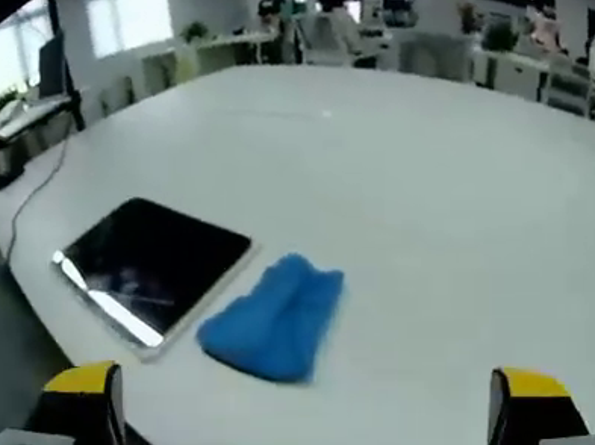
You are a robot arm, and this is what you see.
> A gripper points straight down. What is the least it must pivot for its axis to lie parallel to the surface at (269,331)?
~80°
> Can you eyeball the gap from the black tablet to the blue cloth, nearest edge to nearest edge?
~3.2 cm
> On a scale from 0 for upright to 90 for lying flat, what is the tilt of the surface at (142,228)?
~90°
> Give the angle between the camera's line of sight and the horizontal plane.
~37°
